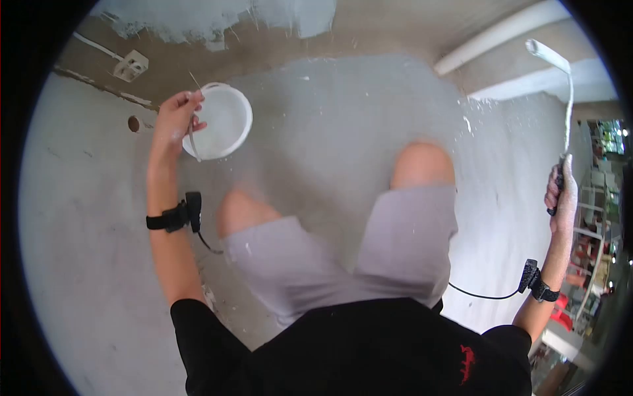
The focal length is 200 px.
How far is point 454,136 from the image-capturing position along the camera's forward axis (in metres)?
0.806

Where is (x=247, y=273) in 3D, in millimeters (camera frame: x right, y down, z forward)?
(-172, 136, 394)

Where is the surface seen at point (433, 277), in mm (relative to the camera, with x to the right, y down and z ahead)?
(198, 128, 328)

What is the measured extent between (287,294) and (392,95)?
2.741 ft

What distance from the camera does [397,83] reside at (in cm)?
73.7

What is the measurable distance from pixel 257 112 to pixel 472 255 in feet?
4.232

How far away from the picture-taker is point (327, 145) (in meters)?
0.738

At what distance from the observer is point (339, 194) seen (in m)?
0.759

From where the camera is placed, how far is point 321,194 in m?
0.748

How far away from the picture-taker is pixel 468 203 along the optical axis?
0.870m

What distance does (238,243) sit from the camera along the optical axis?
15.15 inches

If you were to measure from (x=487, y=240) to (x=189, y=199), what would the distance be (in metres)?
1.375

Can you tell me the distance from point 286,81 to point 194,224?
2.129ft

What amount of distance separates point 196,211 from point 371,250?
1.138 feet

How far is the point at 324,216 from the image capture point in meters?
0.743

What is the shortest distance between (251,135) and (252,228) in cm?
46.1

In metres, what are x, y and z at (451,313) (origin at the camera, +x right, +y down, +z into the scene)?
(0.745, 0.629, 0.935)

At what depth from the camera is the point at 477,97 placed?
0.768m
